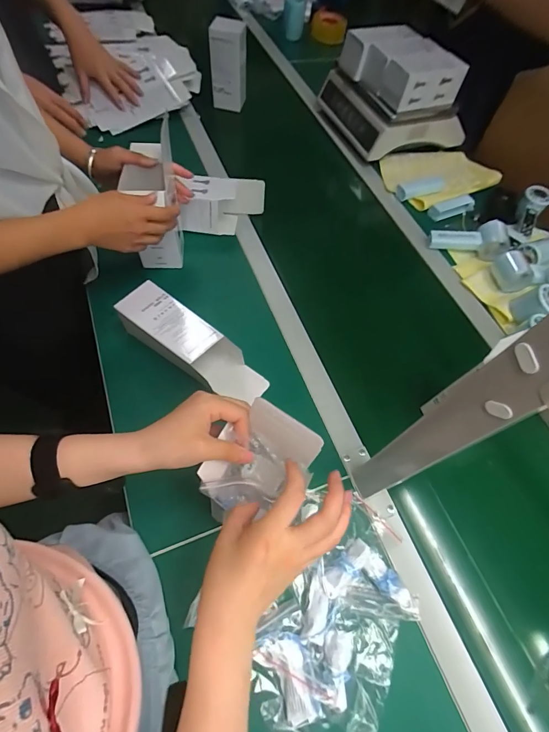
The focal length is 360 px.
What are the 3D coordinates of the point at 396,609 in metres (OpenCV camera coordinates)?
(0.149, 0.296, 0.440)

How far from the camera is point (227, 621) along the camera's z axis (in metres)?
0.259

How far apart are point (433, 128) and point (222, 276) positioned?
0.643 meters

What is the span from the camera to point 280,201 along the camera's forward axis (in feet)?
3.915

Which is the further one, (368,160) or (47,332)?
(368,160)

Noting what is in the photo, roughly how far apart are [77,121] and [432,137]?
32.15 inches

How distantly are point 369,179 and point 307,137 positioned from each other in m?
0.288

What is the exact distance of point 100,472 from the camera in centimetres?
32.1

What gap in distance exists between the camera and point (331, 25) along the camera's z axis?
1.239m

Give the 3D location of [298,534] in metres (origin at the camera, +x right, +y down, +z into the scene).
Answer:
(0.019, 0.132, 0.283)

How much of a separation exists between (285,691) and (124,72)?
1.206 meters

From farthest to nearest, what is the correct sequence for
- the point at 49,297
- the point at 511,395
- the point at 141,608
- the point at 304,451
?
the point at 49,297
the point at 141,608
the point at 304,451
the point at 511,395

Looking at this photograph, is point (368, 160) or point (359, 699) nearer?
point (359, 699)

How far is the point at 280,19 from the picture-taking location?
4.320ft

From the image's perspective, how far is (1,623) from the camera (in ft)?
0.584

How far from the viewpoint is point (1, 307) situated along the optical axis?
26.61 inches

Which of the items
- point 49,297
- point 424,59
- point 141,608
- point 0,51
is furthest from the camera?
point 424,59

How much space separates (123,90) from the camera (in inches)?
34.32

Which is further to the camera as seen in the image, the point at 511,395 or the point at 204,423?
the point at 204,423

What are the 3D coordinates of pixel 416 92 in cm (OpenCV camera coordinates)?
(30.8, -59.3, 78.3)

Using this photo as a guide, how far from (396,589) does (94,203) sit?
0.621 metres

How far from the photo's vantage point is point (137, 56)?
92.7 centimetres

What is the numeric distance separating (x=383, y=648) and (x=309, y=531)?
250 mm
